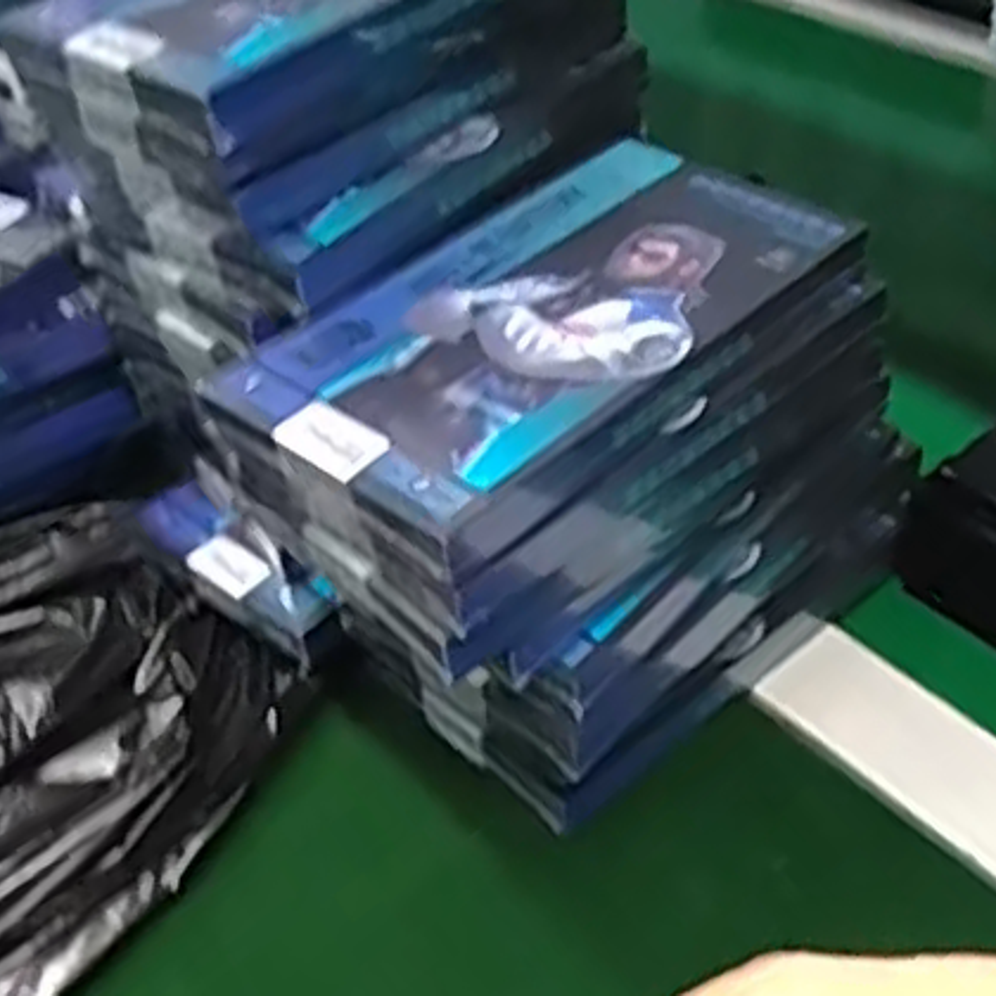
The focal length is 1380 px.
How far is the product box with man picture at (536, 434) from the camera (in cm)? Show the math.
Endpoints: (283, 518), (810, 202)
Actual size ≈ 16.8 cm
Size in pixels = √((810 - 283)² + (518 - 202)²) = 614 px
Distance from the camera = focal length · actual size / size in pixels = 1380 · 16.8 / 614 = 37.8 cm
